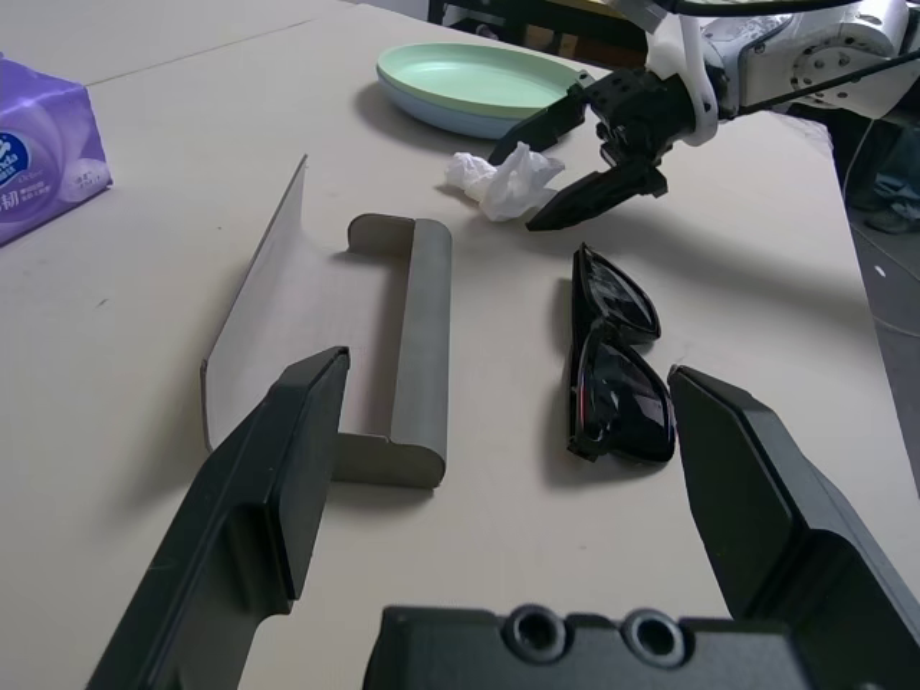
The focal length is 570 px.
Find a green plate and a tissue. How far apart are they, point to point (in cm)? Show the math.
Green plate: at (483, 79), depth: about 55.1 cm
Tissue: at (506, 190), depth: about 35.9 cm
Gap across the image: about 16.4 cm
Depth gap = 55.1 - 35.9 = 19.2 cm
Straight-line distance = sqrt(gap across the image^2 + depth gap^2) = sqrt(16.4^2 + 19.2^2) = 25.3 cm
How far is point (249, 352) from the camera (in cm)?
24.9
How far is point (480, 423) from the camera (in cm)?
24.6
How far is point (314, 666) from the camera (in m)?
0.17
